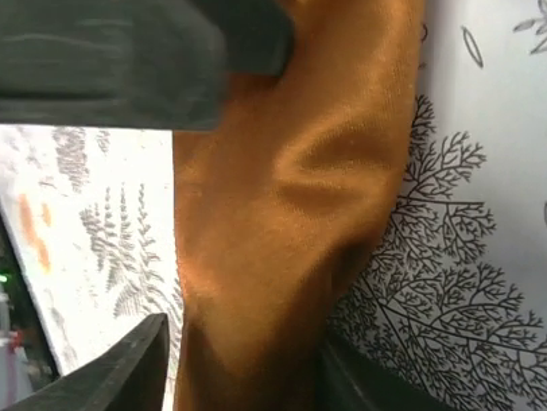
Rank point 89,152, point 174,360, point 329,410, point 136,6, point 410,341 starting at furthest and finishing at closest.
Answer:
point 89,152
point 174,360
point 410,341
point 329,410
point 136,6

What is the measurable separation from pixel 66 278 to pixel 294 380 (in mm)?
252

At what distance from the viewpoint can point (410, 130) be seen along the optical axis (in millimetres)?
116

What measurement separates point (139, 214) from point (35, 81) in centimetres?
16.7

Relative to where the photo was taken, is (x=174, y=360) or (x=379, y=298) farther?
(x=174, y=360)

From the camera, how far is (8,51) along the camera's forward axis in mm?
69

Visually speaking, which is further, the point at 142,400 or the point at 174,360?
the point at 174,360

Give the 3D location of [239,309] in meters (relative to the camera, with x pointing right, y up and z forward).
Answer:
(-0.008, -0.024, 0.119)

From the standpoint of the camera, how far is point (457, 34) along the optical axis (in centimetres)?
10.9

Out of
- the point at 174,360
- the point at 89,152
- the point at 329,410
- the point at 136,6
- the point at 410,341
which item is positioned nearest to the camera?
the point at 136,6

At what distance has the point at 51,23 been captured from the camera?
0.067m

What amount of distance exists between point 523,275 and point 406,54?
49 millimetres

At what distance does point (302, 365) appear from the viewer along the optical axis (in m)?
0.121

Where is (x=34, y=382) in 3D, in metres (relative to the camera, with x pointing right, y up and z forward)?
(-0.209, -0.154, 0.437)

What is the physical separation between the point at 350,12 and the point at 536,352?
0.076 metres

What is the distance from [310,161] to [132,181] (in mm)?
140

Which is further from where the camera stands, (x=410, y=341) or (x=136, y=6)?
(x=410, y=341)

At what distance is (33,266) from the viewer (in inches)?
15.63

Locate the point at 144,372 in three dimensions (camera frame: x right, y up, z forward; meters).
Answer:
(-0.028, -0.036, 0.110)

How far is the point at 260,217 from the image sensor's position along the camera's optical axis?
0.119 m

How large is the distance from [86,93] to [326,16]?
0.204ft

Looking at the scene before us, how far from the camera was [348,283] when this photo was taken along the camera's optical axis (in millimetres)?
132

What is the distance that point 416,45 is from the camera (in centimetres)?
11.0
